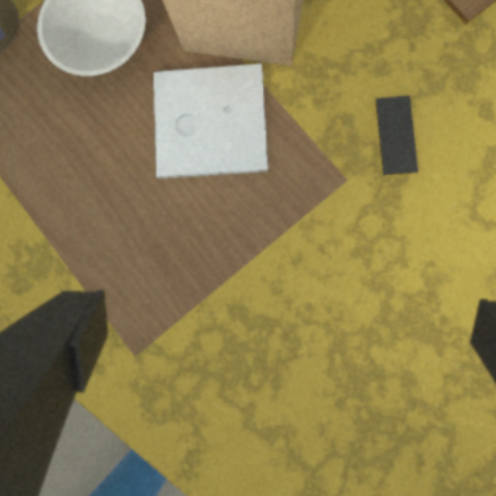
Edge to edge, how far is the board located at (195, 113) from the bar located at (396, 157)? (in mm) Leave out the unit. 93
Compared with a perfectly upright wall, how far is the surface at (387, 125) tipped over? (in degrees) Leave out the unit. 90
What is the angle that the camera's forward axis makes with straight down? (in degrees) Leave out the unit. 5
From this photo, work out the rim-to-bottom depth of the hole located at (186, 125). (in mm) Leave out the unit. 3
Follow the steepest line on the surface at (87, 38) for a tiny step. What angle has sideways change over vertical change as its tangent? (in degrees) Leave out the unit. 90
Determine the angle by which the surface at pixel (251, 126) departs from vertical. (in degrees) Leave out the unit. 90
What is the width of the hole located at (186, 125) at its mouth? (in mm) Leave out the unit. 20
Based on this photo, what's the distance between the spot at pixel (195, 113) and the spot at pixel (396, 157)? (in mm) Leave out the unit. 170
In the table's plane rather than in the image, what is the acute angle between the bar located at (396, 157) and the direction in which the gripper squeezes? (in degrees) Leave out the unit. 85
